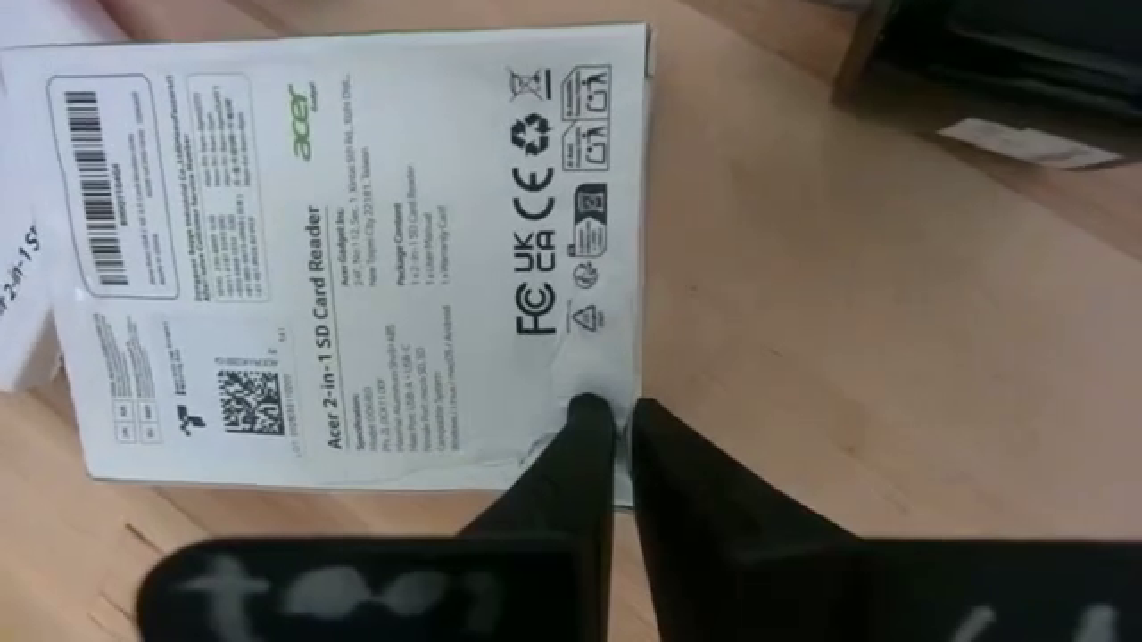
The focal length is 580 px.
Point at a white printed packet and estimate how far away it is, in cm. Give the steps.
Position in the image: (339, 205)
Edges: (51, 275), (640, 253)
Apparent size = sqrt((640 - 51)^2 + (275 - 253)^2) = 589 px
Actual size: about 11.1 cm
Distance from the camera = focal length * actual size / apparent size = 580 * 11.1 / 589 = 10.9 cm
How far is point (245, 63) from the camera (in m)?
0.098
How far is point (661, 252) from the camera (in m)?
0.101
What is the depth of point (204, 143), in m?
0.101
